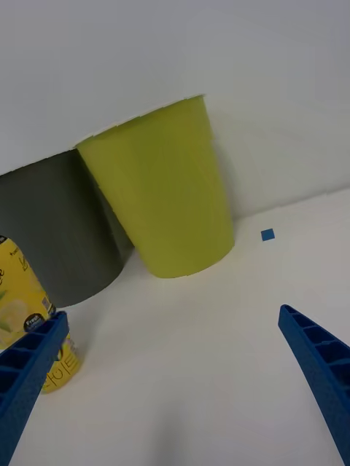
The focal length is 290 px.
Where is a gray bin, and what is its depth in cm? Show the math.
Position in the image: (61, 226)
Edges: (23, 167), (97, 292)
Apparent size = sqrt((97 - 23)^2 + (292 - 167)^2) = 145 px
Real size ≈ 22.4 cm
Distance from the camera = focal length * real size / apparent size = 290 * 22.4 / 145 = 44.8 cm
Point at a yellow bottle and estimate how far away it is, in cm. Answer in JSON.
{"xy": [25, 306], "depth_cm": 27.6}
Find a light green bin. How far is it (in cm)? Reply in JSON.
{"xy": [164, 200], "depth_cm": 37.8}
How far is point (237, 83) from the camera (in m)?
0.47
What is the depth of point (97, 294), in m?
0.48
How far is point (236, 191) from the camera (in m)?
0.55
